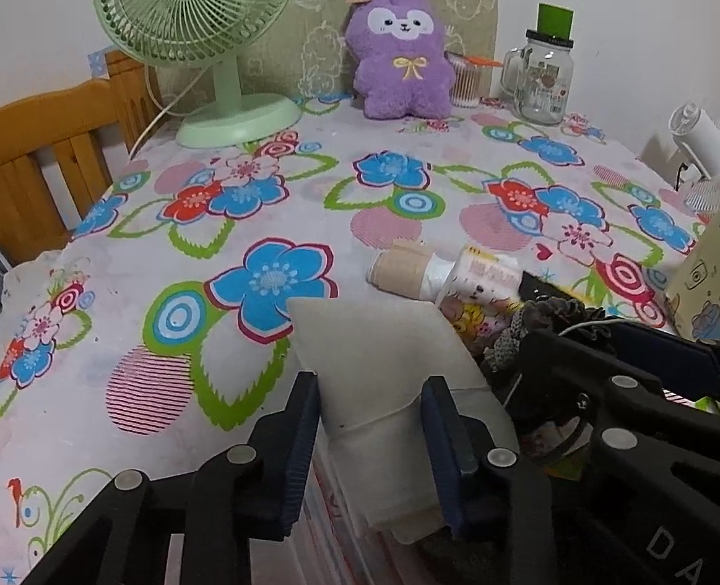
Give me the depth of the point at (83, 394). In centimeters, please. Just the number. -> 17.6
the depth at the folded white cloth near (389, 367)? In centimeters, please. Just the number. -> 12.9
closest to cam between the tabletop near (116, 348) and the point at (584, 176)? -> tabletop near (116, 348)
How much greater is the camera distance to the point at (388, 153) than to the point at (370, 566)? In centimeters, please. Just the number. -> 25.2
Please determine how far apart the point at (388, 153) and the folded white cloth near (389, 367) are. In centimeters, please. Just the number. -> 30.0
